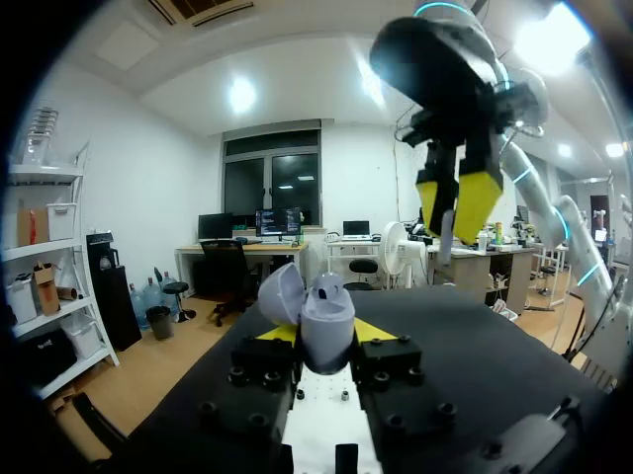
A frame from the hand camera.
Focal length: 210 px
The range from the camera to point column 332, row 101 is 217.0cm.
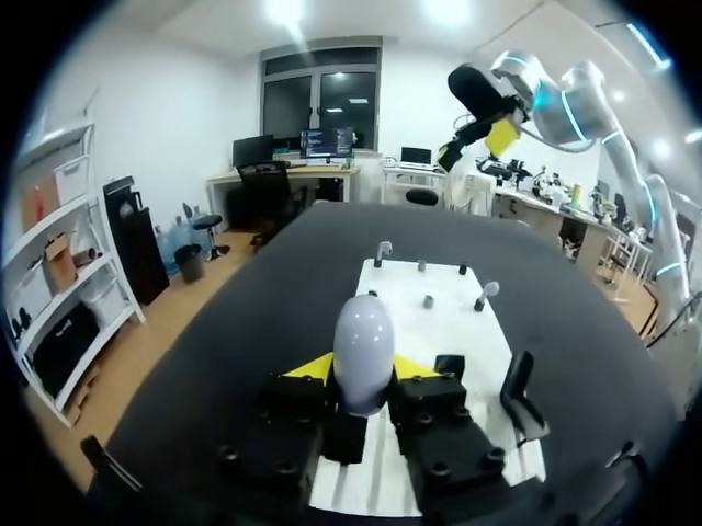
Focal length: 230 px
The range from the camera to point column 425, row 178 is 209.7cm.
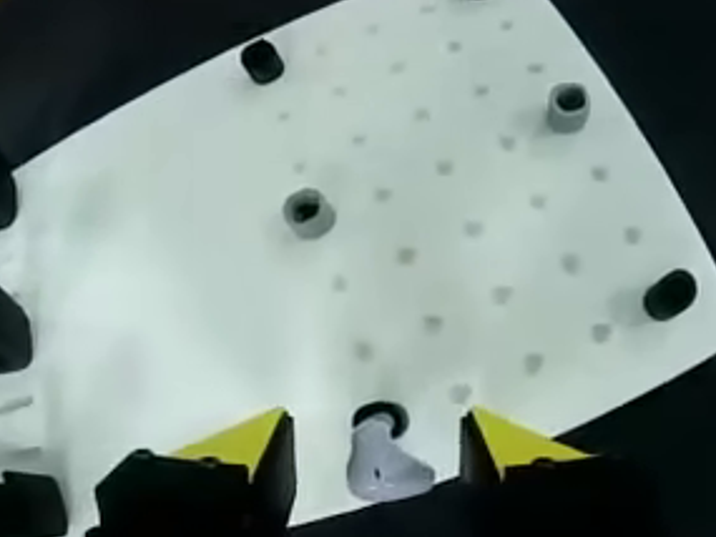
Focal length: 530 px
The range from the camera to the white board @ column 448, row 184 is 14.8cm.
